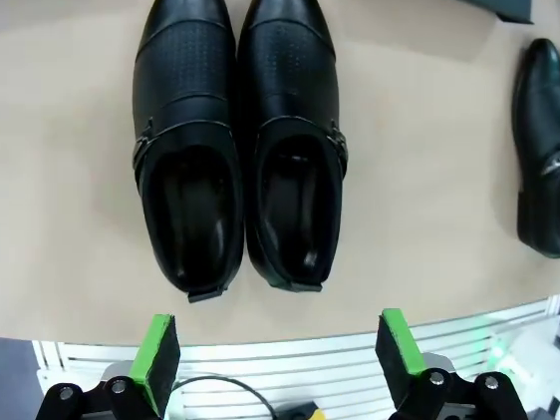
- depth from camera for the surface at [528, 392]
A rough figure will do. Tell me briefly.
- The surface at [528, 392] sits about 527 mm away.
- depth from camera for the surface at [201, 204]
A rough figure will do. Tell me briefly.
- The surface at [201, 204] sits about 239 mm away.
- depth from camera for the surface at [209, 40]
A rough figure will do. Tell me briefly.
- The surface at [209, 40] sits about 250 mm away.
